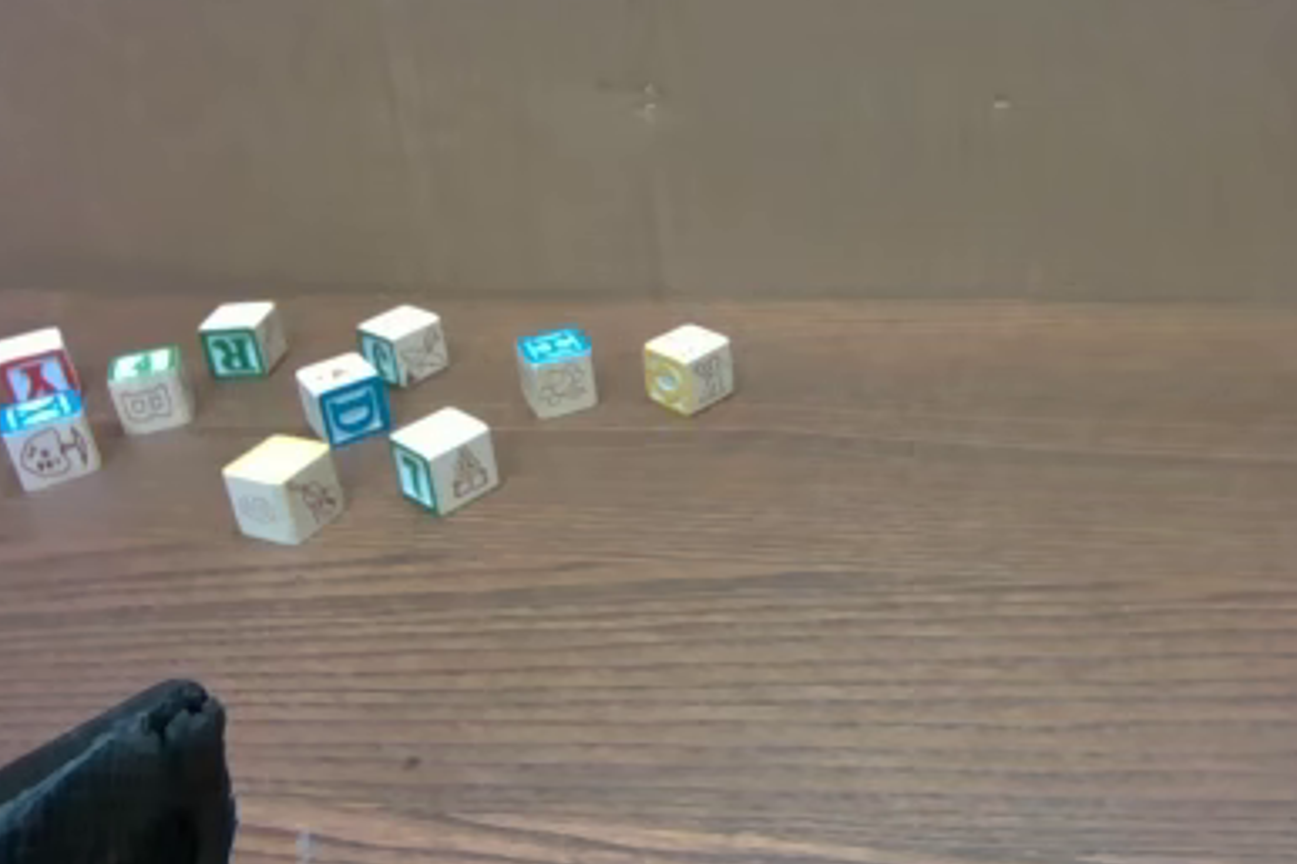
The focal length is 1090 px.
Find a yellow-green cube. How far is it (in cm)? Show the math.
Pixel: (283, 485)
Opposite edges: (233, 516), (335, 464)
Size in pixels = √((335 − 233)² + (516 − 464)²) = 114 px
Physical size ≈ 4.4 cm
Distance = focal length × physical size / size in pixels = 1090 × 4.4 / 114 = 42.1 cm
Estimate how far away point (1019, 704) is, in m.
0.35
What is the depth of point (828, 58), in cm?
58.8
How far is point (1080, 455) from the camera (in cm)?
47.9
